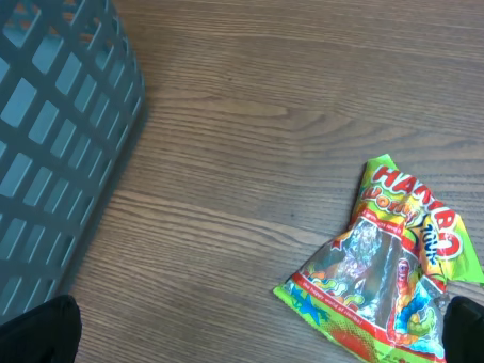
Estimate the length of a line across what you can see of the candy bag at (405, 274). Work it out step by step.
Real size ~ 13.4 cm
Edge pixels: (350, 350), (453, 211)
Apparent size = sqrt((453 - 350)**2 + (350 - 211)**2) = 173 px
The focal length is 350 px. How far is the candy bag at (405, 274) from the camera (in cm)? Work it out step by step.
Distance from the camera = focal length * real size / apparent size = 350 * 13.4 / 173 = 27.1 cm
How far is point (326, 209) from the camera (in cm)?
32.5
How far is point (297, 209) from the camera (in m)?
0.328
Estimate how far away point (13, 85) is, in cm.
18.5
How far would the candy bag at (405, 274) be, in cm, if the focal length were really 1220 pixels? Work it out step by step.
Distance from the camera = focal length * real size / apparent size = 1220 * 13.4 / 173 = 94.5 cm
